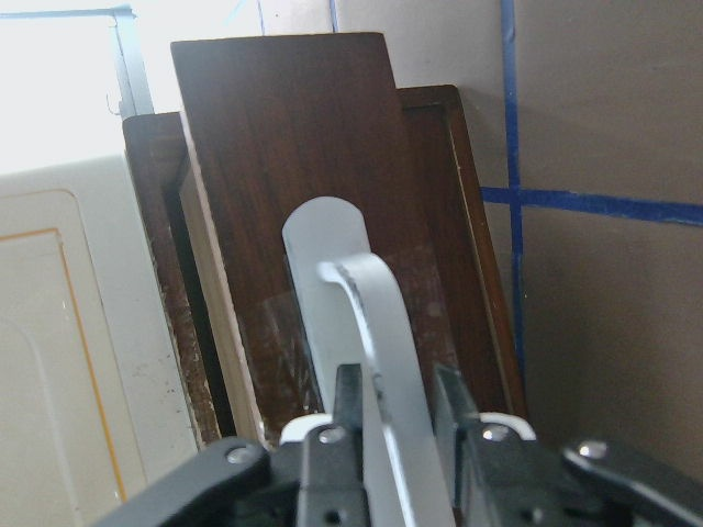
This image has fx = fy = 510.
> Estimate the camera's range to point x=186, y=182. Tell me briefly.
26.8 cm from the camera.
> Tell me: point x=82, y=193 or point x=321, y=389, which is nearer the camera? Tell me briefly.
Point x=321, y=389 is nearer.
> Between point x=625, y=239 and point x=293, y=281, what's closest to the camera? Tell me briefly.
Point x=293, y=281 is in front.
